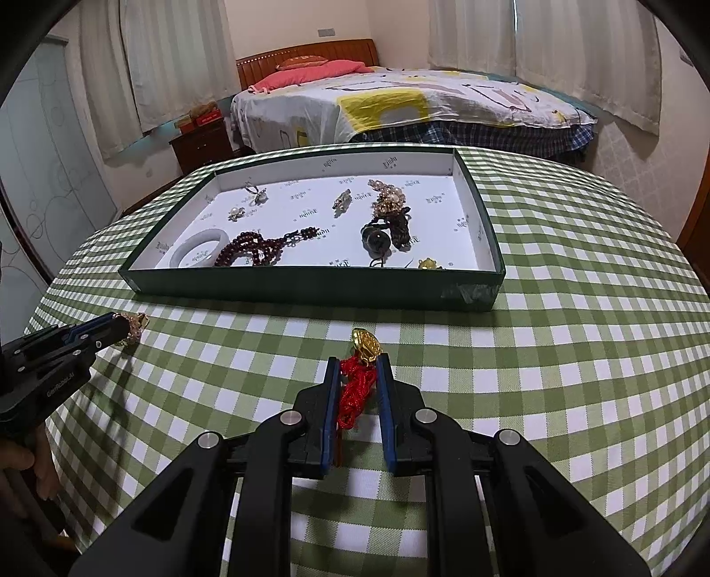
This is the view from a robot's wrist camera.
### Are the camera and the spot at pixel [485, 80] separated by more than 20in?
Yes.

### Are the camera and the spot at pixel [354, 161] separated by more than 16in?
No.

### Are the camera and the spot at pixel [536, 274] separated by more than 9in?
No.

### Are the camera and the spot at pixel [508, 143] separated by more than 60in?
No.

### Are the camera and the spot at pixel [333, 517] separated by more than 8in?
No.

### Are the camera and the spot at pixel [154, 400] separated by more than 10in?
No.

